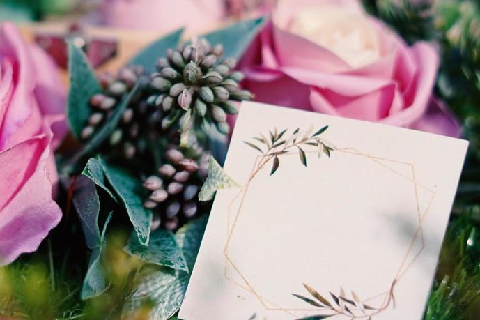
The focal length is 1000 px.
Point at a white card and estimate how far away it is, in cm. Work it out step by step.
Pixel: (324, 232)
Opposite edges: (179, 314), (466, 150)
Apparent span = sqrt((466 - 179)**2 + (314 - 150)**2) = 331 px
Physical span ~ 9.4 cm
Depth = focal length * physical span / apparent span = 1000 * 9.4 / 331 = 28.4 cm
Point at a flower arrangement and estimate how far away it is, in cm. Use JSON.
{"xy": [137, 128], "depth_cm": 30.8}
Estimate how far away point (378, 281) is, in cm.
27.8
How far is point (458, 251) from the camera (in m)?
0.30
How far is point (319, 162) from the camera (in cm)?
29.2
